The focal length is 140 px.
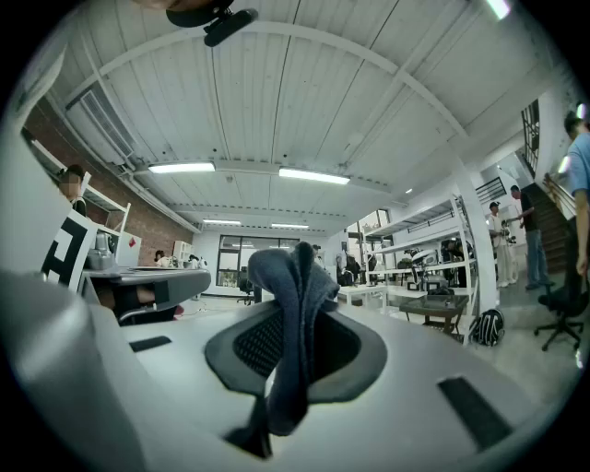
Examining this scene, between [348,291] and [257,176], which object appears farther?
[257,176]

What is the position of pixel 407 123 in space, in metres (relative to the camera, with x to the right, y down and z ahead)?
(1.533, -1.542, 1.330)

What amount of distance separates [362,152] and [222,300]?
19.038ft

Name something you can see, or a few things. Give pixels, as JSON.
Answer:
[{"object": "dark cloth", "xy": [293, 305]}]

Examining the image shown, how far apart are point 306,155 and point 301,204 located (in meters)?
1.809

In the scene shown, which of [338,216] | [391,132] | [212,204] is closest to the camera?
[391,132]

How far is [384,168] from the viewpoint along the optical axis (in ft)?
7.568

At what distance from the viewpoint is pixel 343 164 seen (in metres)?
2.321

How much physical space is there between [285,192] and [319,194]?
0.857 meters

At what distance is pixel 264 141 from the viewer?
1861 millimetres

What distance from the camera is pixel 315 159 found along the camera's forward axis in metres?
2.234

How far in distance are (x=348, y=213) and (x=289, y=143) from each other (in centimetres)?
325.5

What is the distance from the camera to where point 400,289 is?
7.378 ft

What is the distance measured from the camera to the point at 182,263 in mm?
4019

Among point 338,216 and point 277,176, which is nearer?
point 277,176

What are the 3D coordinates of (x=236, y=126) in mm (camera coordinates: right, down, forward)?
(-861, -1480, 1564)

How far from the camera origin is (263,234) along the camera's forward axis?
18.324 ft

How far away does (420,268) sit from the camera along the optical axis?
1615 mm
